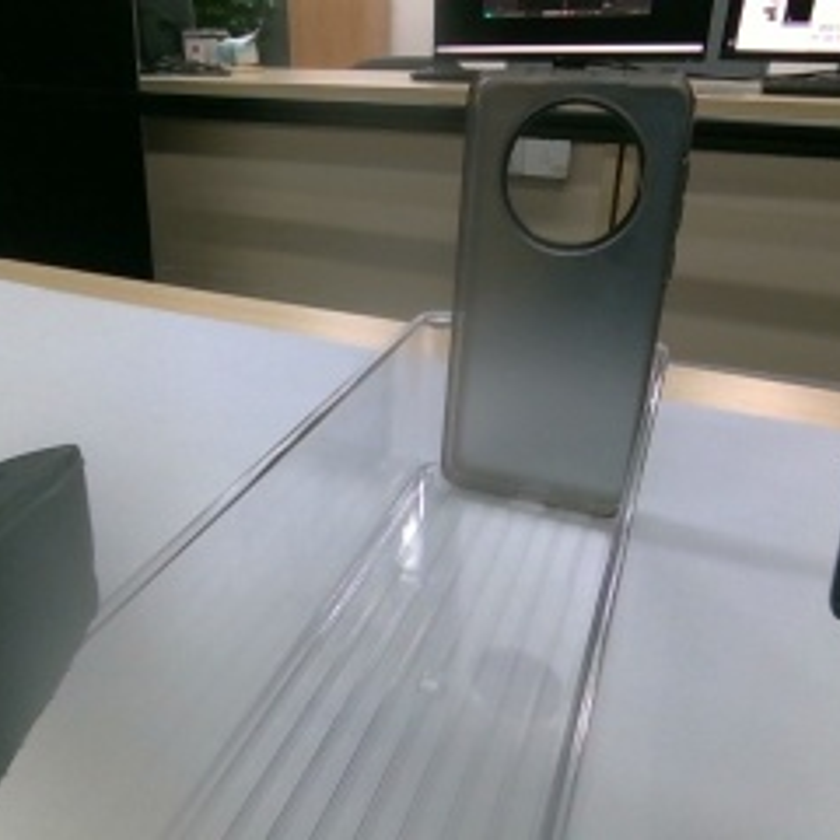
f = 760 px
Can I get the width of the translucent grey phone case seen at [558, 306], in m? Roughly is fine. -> 0.08m
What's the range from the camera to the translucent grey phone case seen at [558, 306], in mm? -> 291mm
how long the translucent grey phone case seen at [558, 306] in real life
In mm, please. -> 165mm
